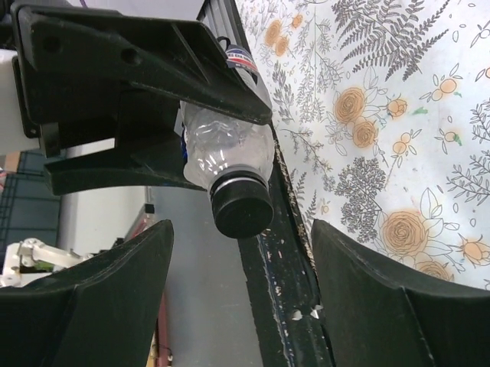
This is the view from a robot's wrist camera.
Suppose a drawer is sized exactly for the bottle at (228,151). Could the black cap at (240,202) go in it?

yes

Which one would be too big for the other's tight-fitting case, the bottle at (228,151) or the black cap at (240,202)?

the bottle

